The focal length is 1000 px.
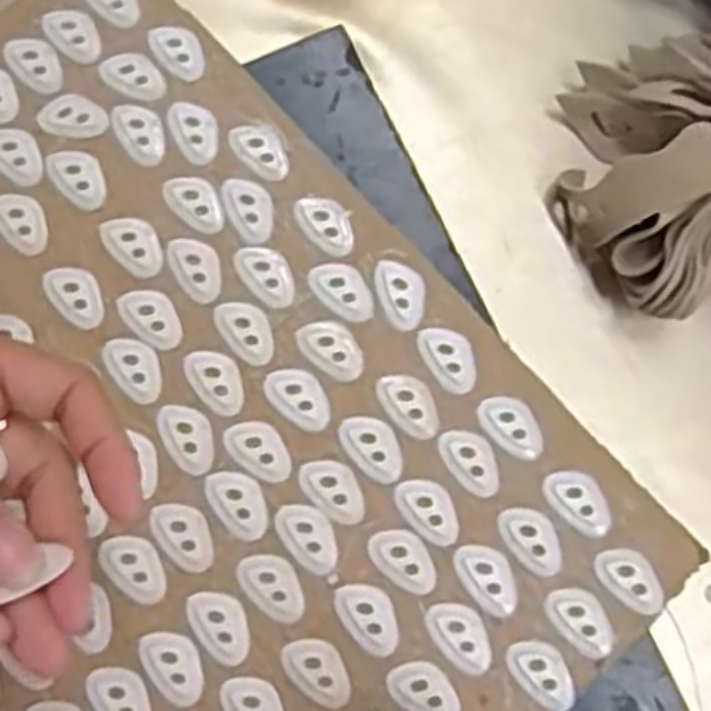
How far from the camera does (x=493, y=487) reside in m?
0.368

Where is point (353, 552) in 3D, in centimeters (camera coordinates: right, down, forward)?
(-0.2, 6.6, 36.1)

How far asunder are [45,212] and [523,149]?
7.65 inches

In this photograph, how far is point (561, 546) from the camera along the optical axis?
368mm

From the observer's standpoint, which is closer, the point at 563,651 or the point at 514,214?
the point at 563,651

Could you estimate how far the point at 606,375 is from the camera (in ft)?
1.323

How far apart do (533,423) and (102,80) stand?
8.05 inches

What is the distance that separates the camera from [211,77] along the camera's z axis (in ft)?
1.215

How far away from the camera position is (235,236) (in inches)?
14.34

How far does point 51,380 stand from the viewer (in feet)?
0.931

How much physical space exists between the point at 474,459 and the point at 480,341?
4.2cm

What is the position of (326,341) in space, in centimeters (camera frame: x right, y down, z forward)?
(-1.1, -0.6, 36.4)

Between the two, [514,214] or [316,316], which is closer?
[316,316]

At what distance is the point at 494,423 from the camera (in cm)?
37.0

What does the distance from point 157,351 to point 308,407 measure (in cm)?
5.8

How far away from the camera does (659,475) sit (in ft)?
1.314

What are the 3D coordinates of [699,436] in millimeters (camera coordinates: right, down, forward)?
(132, 29, 406)

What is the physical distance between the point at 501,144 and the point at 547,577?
0.169m

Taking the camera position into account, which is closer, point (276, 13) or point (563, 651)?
point (563, 651)

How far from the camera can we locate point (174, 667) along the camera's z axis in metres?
0.350

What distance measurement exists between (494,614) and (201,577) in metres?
0.101
